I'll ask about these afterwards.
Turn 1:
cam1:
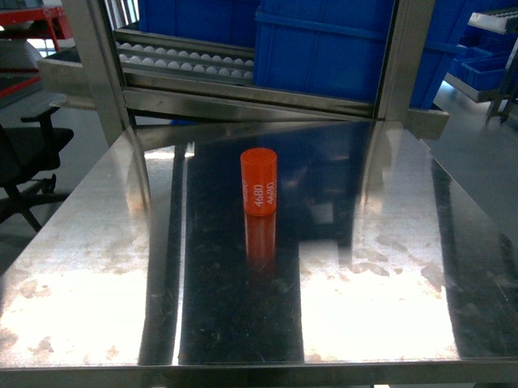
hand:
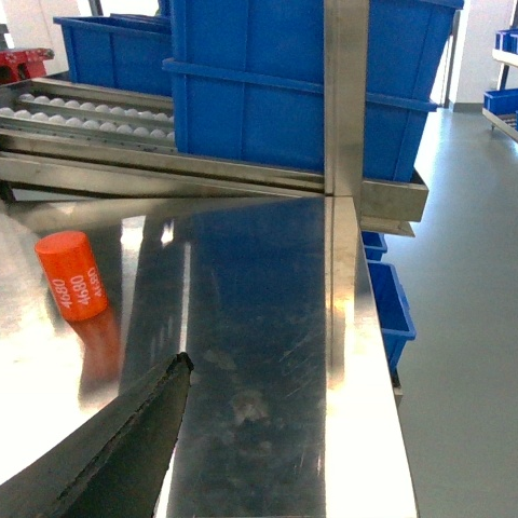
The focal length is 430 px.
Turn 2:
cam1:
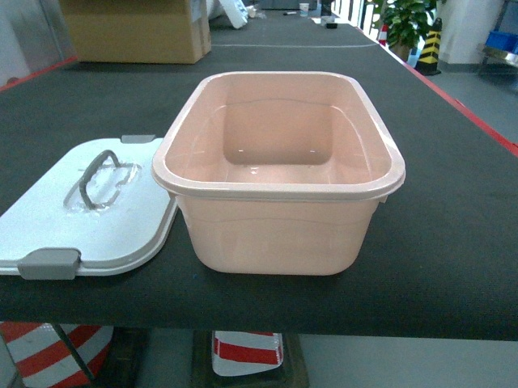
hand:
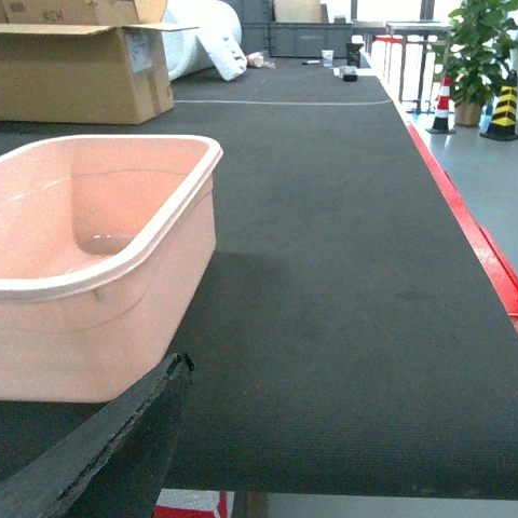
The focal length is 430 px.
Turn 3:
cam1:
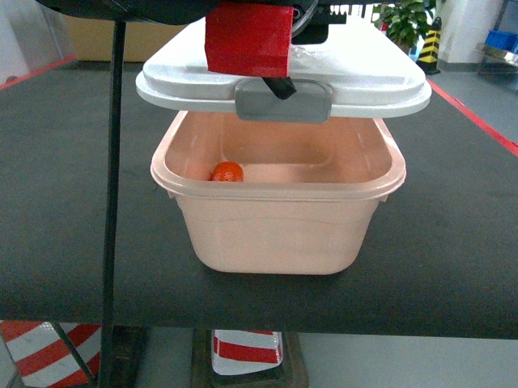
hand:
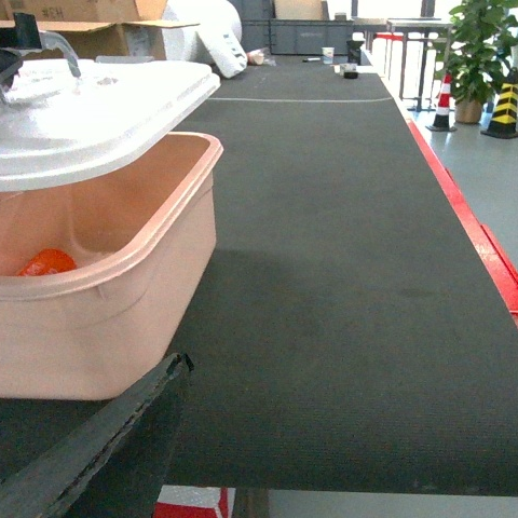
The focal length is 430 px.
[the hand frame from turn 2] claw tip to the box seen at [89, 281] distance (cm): 22.4
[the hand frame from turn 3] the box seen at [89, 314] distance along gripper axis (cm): 15.6
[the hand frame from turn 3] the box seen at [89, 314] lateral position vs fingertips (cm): left by 16.7
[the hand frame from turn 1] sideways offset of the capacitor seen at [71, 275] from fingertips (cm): left by 26.0
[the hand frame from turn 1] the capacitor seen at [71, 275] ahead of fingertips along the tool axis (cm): 28.3
